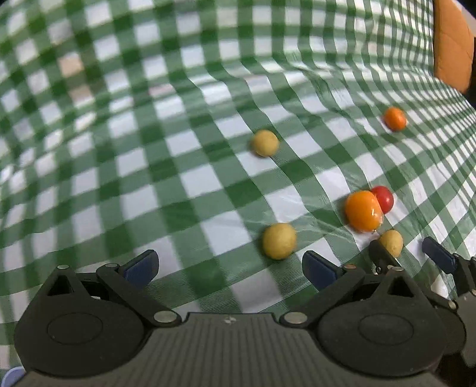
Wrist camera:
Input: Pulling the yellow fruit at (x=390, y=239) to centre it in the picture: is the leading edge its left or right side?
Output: Left.
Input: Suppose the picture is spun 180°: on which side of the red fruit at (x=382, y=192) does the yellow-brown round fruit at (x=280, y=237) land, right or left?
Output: Right.
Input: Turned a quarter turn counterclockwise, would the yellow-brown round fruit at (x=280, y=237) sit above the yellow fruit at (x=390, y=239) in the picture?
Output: No.
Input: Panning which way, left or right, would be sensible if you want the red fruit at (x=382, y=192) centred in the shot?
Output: Right.
